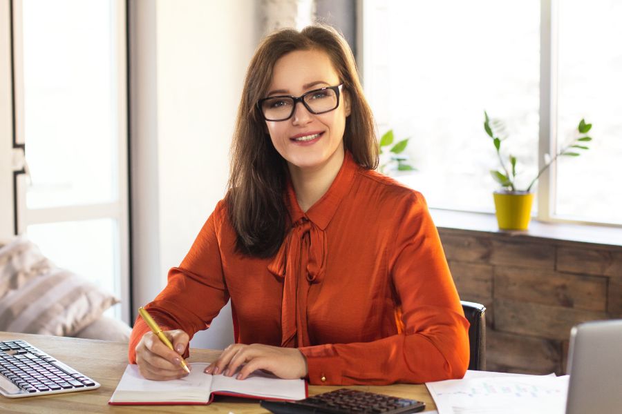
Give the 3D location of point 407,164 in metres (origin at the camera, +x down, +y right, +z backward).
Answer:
(-0.23, 0.53, -4.31)

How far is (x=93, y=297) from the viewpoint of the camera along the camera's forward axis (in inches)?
115

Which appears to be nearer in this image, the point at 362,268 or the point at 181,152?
the point at 362,268

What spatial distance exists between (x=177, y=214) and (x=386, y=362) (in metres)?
2.54

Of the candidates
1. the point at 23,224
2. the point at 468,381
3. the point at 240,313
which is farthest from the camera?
the point at 23,224

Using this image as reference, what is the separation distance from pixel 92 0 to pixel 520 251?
90.0 inches

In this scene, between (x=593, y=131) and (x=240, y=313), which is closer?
(x=240, y=313)

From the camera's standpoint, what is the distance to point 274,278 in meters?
1.86

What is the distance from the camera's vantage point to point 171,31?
378 centimetres

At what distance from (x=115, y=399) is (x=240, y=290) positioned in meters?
0.51

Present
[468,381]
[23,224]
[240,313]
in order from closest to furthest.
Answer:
[468,381]
[240,313]
[23,224]

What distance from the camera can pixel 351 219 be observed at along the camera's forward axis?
1854 millimetres

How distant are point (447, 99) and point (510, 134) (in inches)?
16.8

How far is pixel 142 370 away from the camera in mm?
1583

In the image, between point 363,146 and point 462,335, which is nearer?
point 462,335

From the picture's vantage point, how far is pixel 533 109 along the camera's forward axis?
3.84m

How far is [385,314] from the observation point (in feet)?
6.01

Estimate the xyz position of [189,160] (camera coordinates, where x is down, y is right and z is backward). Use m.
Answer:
(-0.24, -0.62, -3.96)

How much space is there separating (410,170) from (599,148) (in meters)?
0.99

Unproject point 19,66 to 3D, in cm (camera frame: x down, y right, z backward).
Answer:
(-59, -123, -330)

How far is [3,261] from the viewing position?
9.41 feet

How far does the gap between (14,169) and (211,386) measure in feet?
7.16

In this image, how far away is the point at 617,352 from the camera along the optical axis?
974 millimetres
